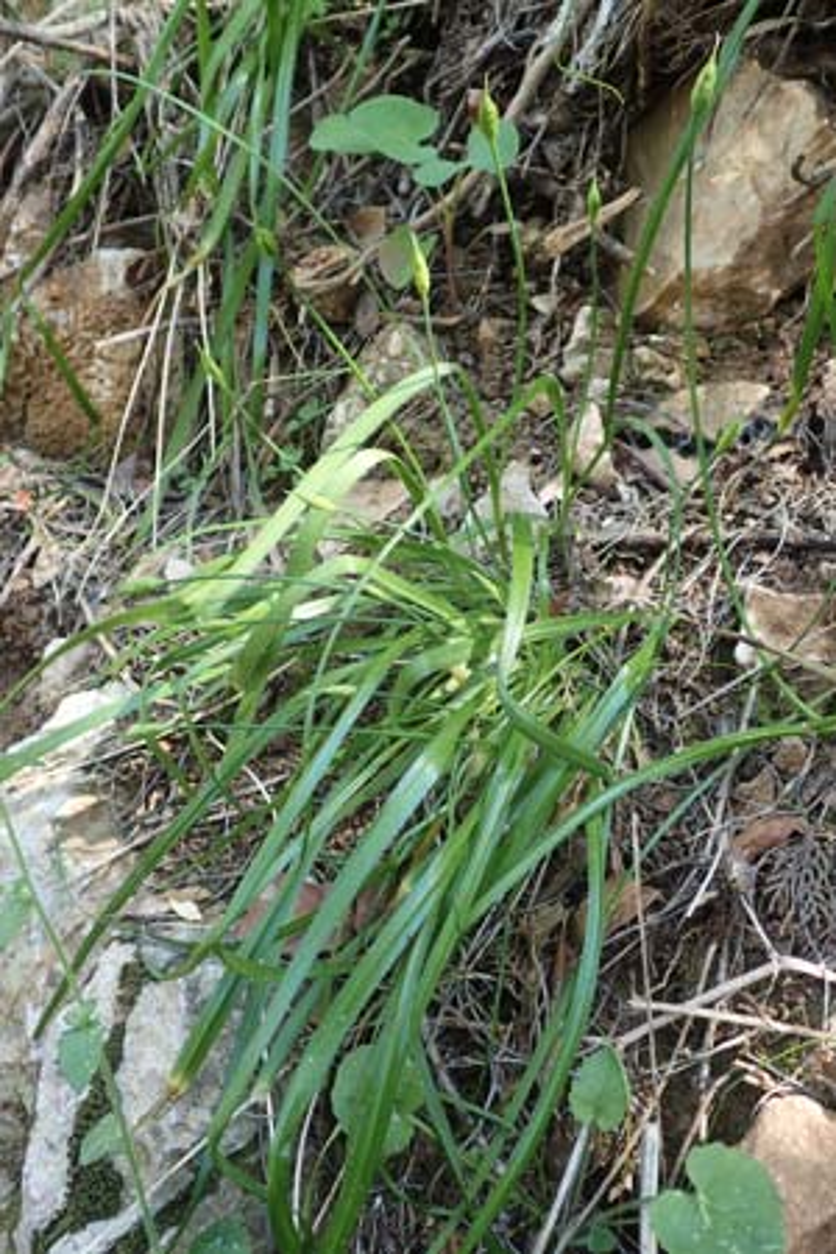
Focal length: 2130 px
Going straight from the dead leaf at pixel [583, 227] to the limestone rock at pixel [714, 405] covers 11cm.
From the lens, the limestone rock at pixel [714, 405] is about 93cm away.
